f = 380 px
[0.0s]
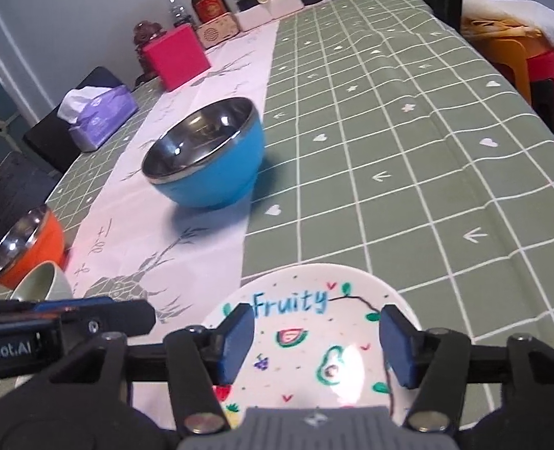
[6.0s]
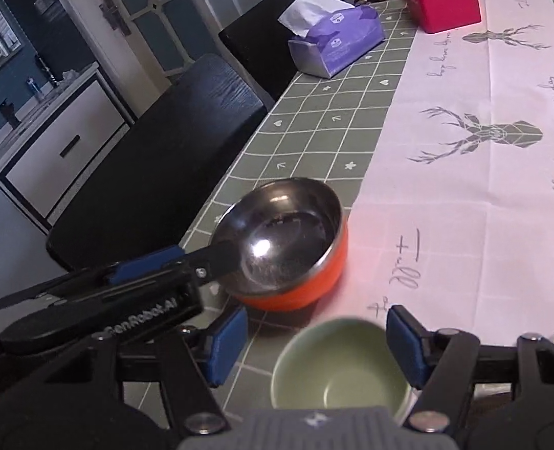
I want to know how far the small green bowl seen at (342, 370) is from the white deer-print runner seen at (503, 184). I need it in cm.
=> 24.0
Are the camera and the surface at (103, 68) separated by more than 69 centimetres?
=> yes
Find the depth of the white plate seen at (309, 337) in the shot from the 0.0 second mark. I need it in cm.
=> 20.8
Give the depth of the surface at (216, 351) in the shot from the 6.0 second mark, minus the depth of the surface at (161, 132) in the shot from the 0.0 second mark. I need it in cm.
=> -54.0
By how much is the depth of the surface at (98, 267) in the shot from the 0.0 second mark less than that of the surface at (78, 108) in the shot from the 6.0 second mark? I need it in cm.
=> 123.2
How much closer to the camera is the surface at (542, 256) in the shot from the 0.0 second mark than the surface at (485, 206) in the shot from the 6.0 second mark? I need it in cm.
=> 13.8
